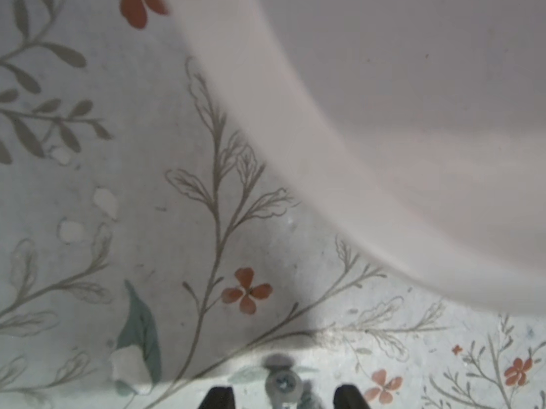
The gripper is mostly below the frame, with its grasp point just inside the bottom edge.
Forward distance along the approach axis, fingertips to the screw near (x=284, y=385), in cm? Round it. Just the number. 1
